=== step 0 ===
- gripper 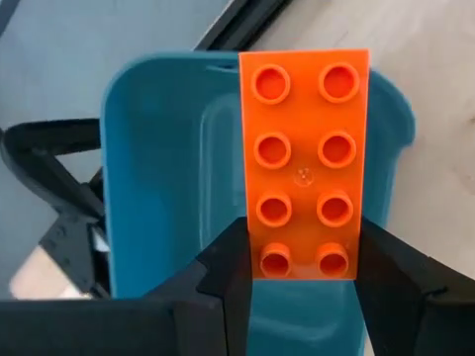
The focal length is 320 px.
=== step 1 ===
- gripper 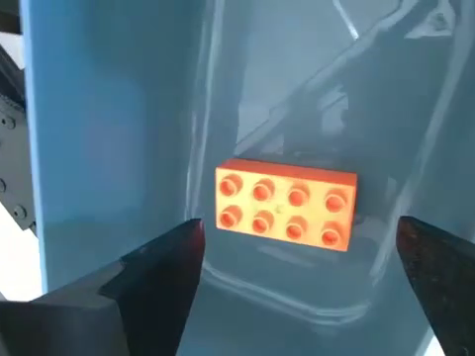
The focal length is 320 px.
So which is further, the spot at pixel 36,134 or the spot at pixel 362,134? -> the spot at pixel 362,134
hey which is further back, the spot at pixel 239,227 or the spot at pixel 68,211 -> the spot at pixel 239,227
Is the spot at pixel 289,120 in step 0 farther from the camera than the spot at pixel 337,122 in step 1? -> no
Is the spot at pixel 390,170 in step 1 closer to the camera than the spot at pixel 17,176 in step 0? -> yes
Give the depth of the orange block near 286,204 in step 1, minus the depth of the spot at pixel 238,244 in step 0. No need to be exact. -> 5 cm
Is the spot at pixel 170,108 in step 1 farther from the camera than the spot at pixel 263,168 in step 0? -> yes
